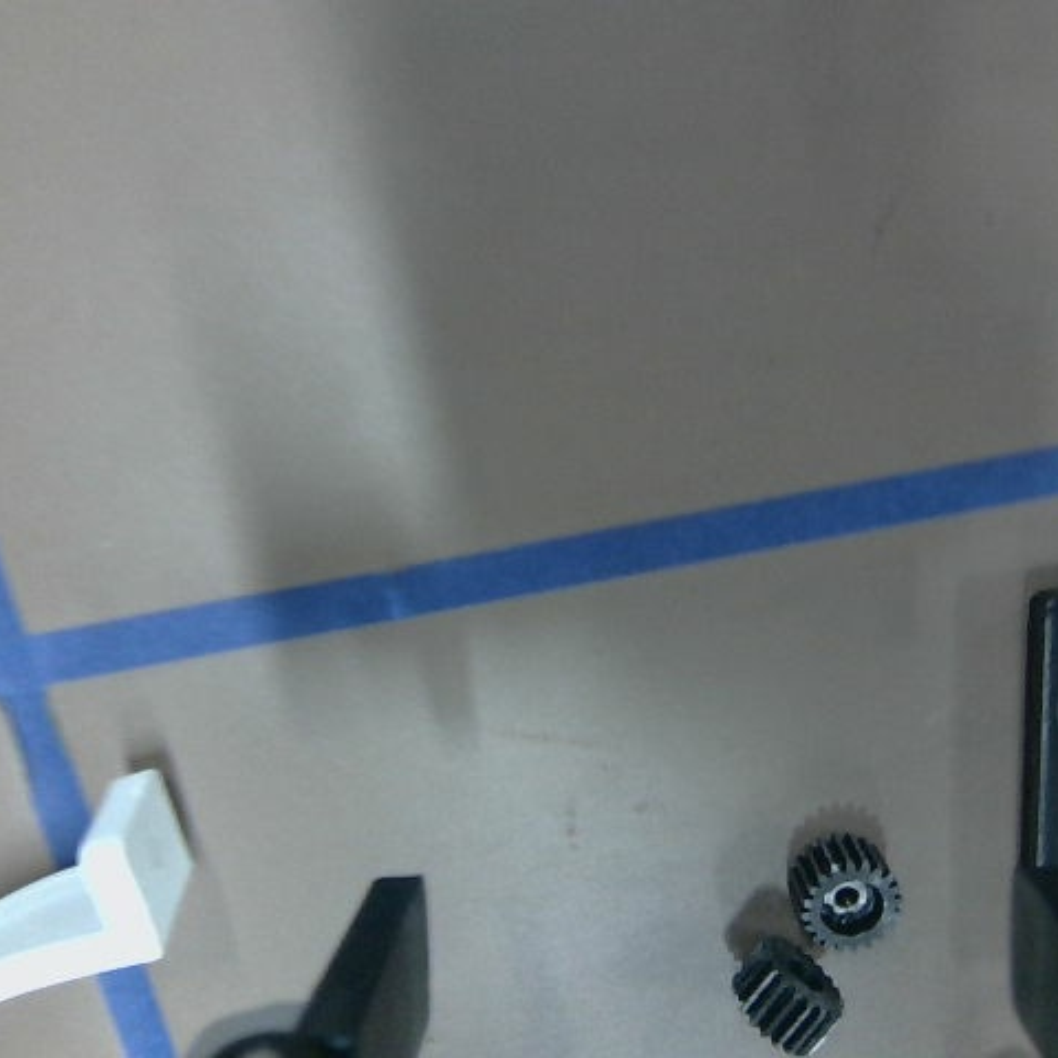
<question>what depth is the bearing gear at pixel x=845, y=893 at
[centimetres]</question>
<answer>21.5 cm</answer>
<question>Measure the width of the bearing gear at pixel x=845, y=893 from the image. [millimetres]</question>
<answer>20 mm</answer>
